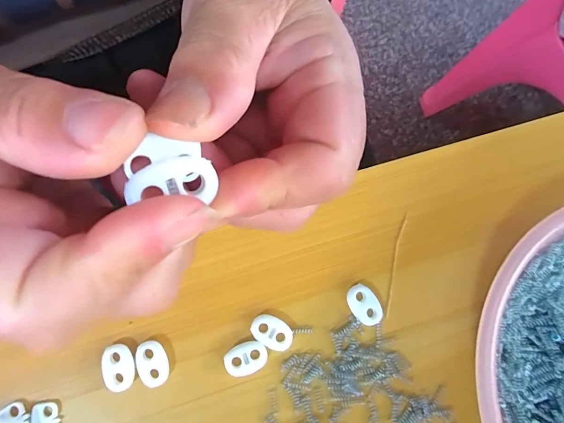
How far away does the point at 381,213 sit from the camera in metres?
0.215

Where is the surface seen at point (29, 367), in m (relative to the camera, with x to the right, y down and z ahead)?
(-0.130, 0.080, 0.175)

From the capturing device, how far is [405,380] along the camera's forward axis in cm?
19.5

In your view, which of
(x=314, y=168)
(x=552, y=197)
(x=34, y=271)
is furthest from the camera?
(x=552, y=197)

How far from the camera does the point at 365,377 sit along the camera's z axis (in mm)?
191

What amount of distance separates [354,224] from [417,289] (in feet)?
0.162

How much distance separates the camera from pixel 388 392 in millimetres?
192

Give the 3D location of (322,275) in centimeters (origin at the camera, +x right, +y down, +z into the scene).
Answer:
(2.2, 3.6, 20.0)

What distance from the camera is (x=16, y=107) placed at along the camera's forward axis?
0.244 ft

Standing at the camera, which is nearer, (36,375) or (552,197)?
(36,375)

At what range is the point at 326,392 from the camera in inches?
7.45

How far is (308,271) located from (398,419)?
0.088 meters

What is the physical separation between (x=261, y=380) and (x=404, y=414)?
76 mm

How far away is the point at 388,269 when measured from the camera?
206mm

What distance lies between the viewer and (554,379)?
0.192 meters

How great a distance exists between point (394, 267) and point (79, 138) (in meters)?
0.177

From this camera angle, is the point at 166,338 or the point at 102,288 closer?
the point at 102,288

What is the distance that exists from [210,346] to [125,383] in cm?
4.5

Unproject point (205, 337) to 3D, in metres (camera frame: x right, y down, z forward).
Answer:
(-0.041, 0.068, 0.188)

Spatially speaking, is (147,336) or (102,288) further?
(147,336)

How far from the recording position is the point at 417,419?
189mm

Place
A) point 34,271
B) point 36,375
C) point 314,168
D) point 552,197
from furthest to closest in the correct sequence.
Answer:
point 552,197 → point 36,375 → point 314,168 → point 34,271
